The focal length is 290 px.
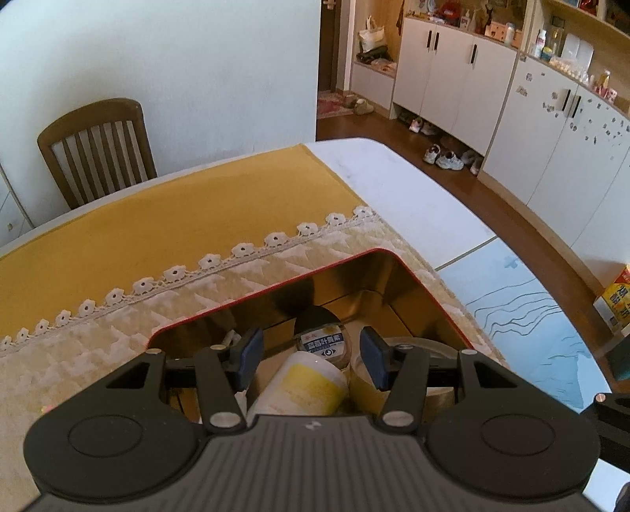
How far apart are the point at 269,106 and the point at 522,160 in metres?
1.511

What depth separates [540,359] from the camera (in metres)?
0.217

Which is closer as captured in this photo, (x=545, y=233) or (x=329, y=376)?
(x=329, y=376)

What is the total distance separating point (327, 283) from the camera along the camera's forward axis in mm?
215

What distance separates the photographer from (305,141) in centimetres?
124.0

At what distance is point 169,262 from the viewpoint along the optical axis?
0.901ft

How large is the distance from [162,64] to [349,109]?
6.791ft

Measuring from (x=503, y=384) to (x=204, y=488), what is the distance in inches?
3.28

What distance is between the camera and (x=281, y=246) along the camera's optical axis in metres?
0.293

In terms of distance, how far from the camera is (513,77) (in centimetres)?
118.3

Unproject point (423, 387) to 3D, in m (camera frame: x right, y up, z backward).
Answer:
(0.031, -0.035, -0.073)

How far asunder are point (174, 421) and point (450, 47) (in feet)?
7.474

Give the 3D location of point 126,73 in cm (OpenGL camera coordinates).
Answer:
(-60.4, 61.3, -66.1)

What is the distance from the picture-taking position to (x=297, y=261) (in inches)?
11.10

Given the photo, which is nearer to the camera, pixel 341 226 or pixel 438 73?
pixel 341 226

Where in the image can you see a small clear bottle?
(325, 344)

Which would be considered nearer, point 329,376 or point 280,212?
point 329,376

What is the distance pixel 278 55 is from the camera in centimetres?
89.0
